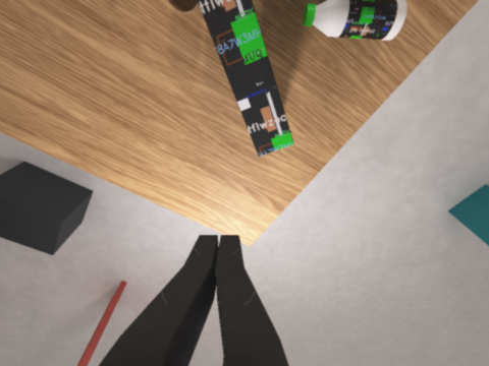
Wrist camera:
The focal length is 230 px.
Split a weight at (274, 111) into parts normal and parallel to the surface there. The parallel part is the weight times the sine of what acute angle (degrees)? ~0°
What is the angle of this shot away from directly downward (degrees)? ~32°
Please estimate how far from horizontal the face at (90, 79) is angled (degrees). ~0°
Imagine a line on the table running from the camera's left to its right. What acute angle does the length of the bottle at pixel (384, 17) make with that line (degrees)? ~3°
